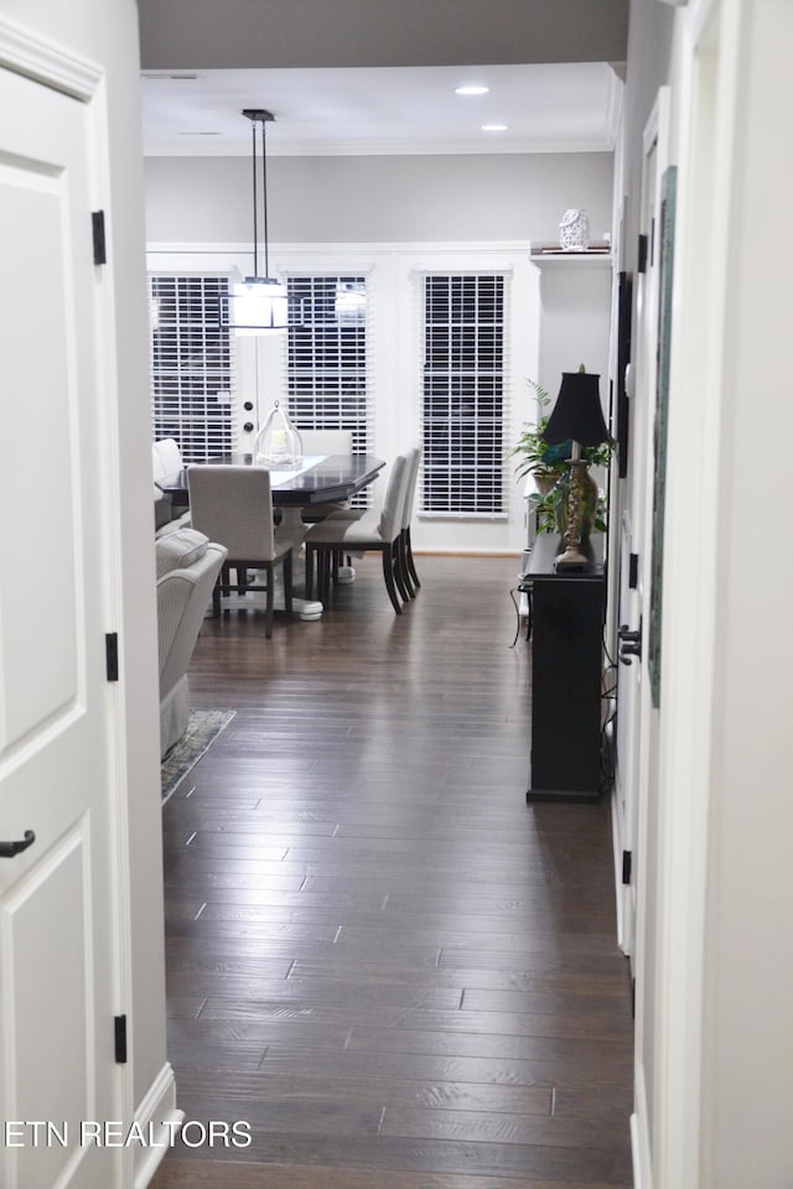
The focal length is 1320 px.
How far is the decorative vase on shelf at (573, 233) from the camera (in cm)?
769.1
